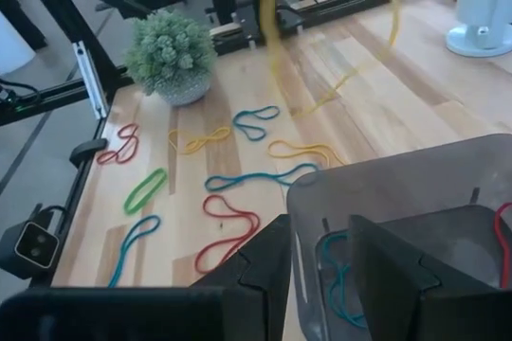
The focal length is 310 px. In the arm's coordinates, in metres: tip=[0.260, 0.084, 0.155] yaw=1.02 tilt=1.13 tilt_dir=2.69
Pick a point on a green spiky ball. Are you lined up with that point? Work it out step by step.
Green spiky ball: pixel (172, 47)
Where the gripper would land if it went straight down: below the picture
Error right in the picture ≈ -0.205 m
Error up in the picture ≈ 0.379 m
Picture right, in the arm's axes = (cos(yaw), sin(yaw)) = (cos(1.02), sin(1.02)) = (0.523, 0.852)
Picture up, in the arm's axes = (-sin(yaw), cos(yaw)) = (-0.852, 0.523)
Move = error right × picture right + error up × picture up = -0.205 × (0.523, 0.852) + 0.379 × (-0.852, 0.523) = (-0.430, 0.024) m
Goal = tip + move = (0.260, 0.084) + (-0.430, 0.024) = (-0.170, 0.108) m
Length of the move = √((-0.430)² + 0.024²) = 0.431 m
Lined up (within 0.02 m)? 0.431 ≥ 0.02, so no
